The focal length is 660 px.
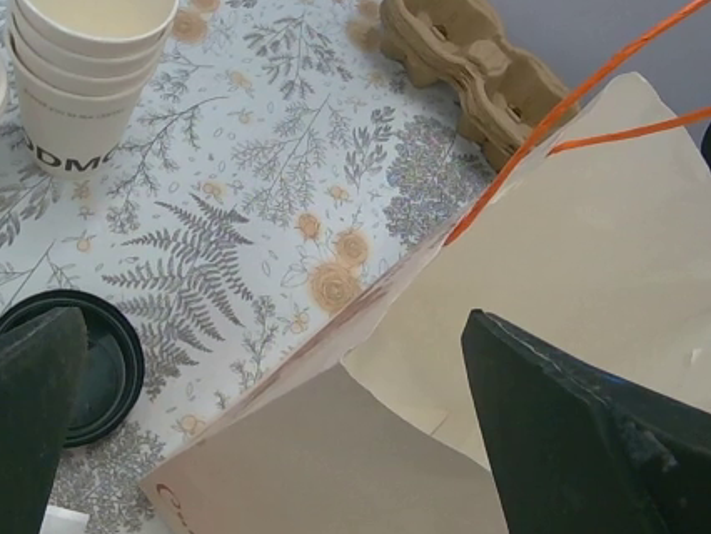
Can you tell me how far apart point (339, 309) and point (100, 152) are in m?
0.206

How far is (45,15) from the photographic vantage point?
30.2cm

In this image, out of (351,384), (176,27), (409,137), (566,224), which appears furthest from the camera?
(409,137)

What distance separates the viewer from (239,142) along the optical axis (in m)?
0.521

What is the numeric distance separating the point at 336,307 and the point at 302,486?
10.77 inches

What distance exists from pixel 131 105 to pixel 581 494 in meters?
0.359

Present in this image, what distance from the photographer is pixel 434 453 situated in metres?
0.176

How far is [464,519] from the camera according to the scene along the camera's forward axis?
0.190m

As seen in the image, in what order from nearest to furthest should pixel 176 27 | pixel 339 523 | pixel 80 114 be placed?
pixel 339 523
pixel 80 114
pixel 176 27

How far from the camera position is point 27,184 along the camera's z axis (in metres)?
0.427

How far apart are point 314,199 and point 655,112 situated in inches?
11.39

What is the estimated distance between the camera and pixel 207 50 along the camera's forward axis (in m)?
0.546

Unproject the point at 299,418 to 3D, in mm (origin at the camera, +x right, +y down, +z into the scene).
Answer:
(-17, 46, 200)

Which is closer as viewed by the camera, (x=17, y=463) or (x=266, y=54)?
(x=17, y=463)

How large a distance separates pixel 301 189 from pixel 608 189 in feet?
0.936

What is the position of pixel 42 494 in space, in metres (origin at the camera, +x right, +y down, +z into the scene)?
(-0.060, 0.044, 0.121)

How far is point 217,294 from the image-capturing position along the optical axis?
1.503 ft

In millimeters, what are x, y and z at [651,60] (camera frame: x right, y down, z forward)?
(305, -214, 705)

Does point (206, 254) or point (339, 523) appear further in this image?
point (206, 254)

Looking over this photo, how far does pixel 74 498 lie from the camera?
0.365m

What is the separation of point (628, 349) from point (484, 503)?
16.1 centimetres

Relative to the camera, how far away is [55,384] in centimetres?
12.8
